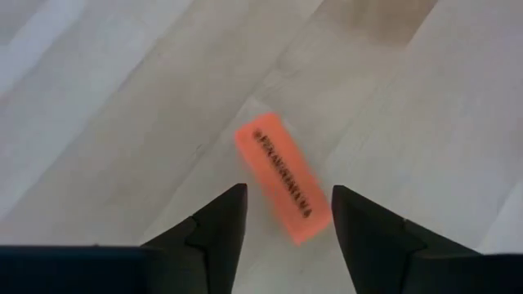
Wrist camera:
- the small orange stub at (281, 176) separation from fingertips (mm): 9
